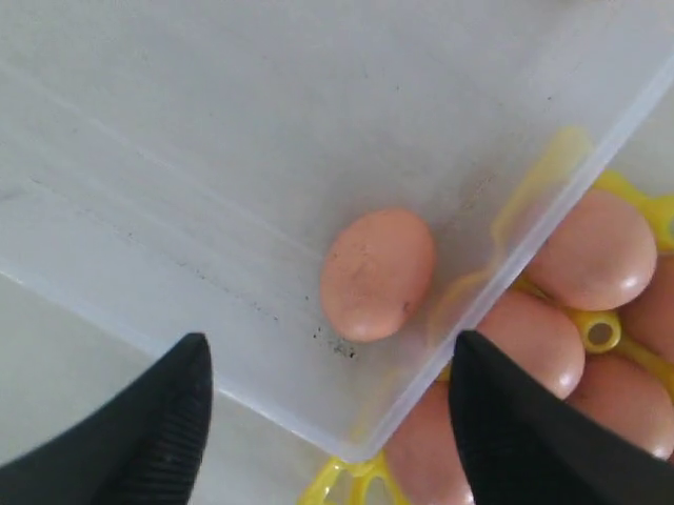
[INFO] the spot at [562, 238] vs the spot at [438, 43] nearer: The spot at [562, 238].
[INFO] the spot at [206, 262] vs the spot at [593, 284] nearer: The spot at [593, 284].
[INFO] the spot at [574, 287] vs the spot at [569, 164] nearer: The spot at [574, 287].
[INFO] the spot at [115, 320] distance from lens: 25 cm.
[INFO] d(the spot at [562, 238], the spot at [438, 43]): 10 cm.
